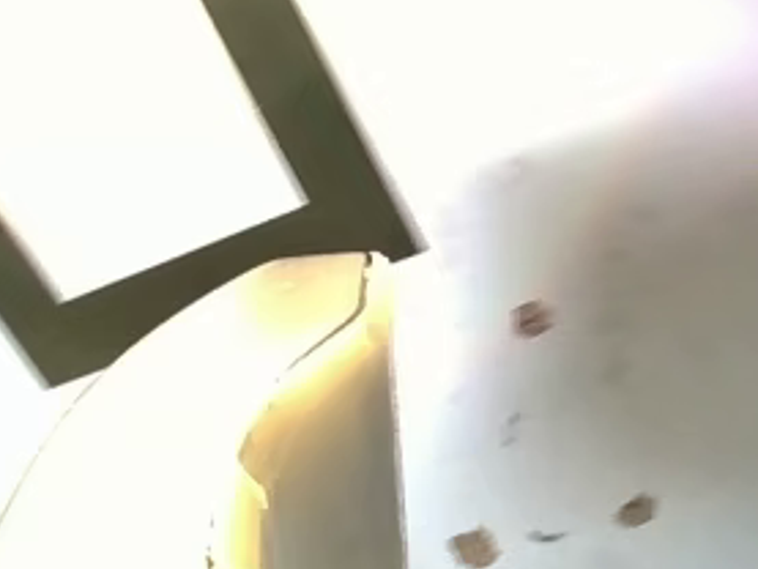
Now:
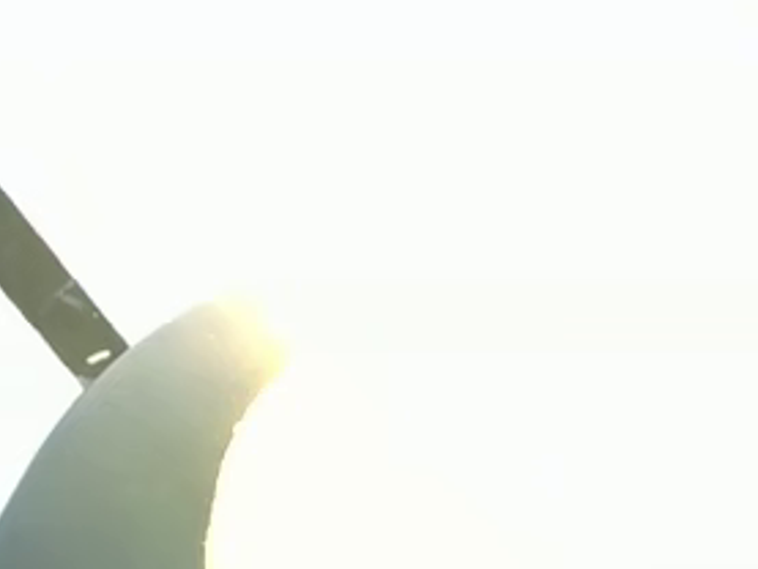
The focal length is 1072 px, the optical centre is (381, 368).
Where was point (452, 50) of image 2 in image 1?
out of view
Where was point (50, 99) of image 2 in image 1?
out of view
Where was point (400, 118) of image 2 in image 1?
out of view
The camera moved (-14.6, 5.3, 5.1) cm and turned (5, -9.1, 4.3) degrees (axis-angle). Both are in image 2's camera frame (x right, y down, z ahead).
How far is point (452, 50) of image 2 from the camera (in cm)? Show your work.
In image 1: out of view, so can't triangulate
Depth ≈ 20.9 cm
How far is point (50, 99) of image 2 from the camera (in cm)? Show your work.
In image 1: out of view, so can't triangulate
Depth ≈ 23.6 cm
